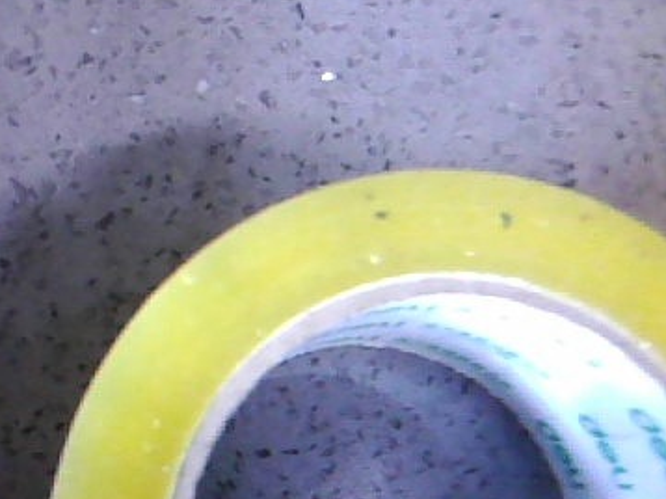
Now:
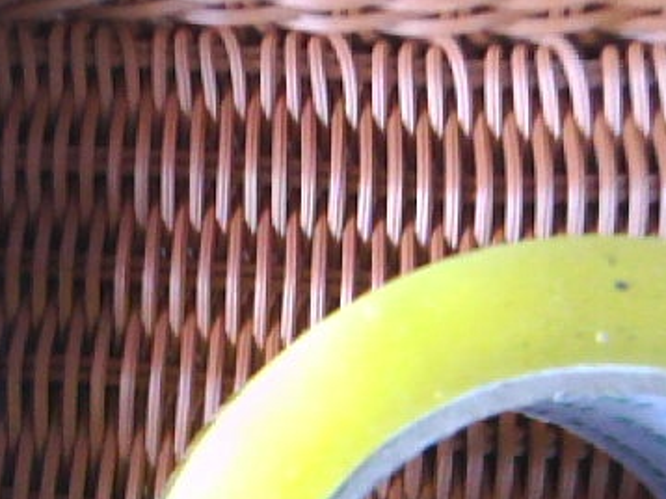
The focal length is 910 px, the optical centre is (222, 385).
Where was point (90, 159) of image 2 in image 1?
out of view
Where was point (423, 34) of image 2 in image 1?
out of view
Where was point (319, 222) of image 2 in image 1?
out of view
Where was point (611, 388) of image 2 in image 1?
moved
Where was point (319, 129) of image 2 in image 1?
out of view
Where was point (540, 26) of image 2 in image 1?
out of view
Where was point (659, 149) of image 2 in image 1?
out of view
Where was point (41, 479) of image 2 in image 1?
out of view
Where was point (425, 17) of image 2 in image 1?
out of view
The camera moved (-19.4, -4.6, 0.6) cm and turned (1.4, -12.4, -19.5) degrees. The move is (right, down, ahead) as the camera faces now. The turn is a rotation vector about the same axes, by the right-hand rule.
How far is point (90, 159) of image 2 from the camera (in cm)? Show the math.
In image 1: out of view, so can't triangulate
Estimated depth ≈ 18.9 cm
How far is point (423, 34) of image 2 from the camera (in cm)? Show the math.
In image 1: out of view, so can't triangulate
Estimated depth ≈ 18.4 cm
